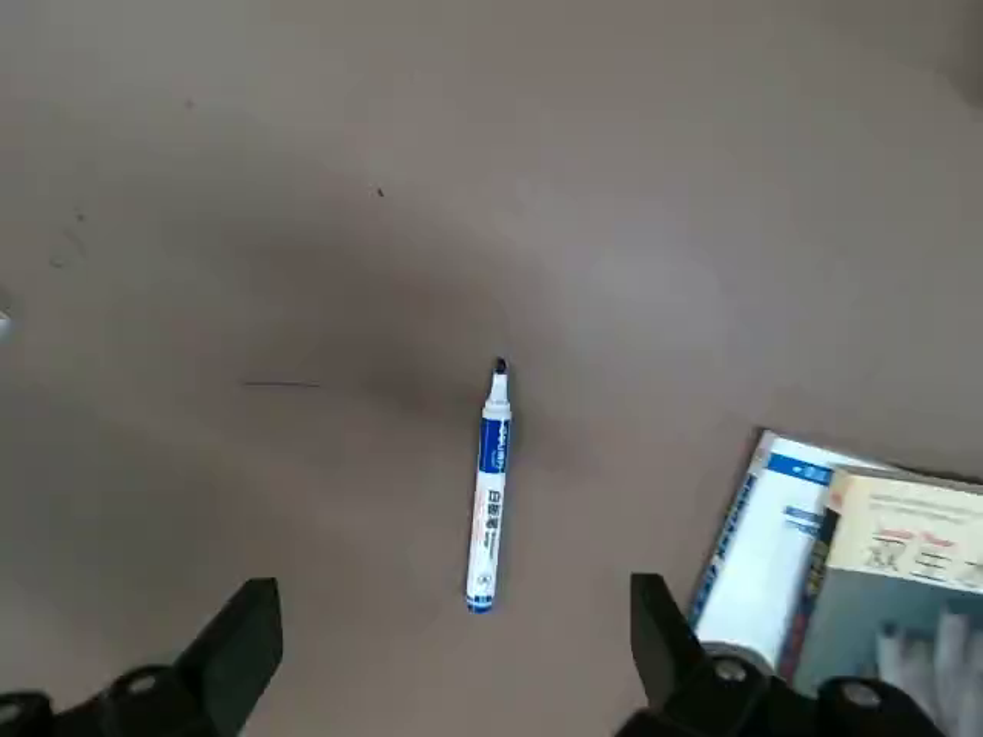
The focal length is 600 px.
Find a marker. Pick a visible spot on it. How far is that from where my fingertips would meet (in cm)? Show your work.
Where the fingertips would meet: at (460, 579), depth ≈ 15.6 cm
Marker: at (490, 492), depth ≈ 30.9 cm
Forward = object depth − fingertip depth = 30.9 − 15.6 = 15.3 cm
Right of the fingertips ≈ 0.7 cm
Down from the fingertips ≈ 0.8 cm
Straight-line distance = √(forward² + right² + down²) = √(15.3² + 0.7² + 0.8²) = 15.3 cm
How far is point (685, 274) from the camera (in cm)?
29.9
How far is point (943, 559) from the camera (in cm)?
28.9
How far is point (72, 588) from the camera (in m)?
0.338
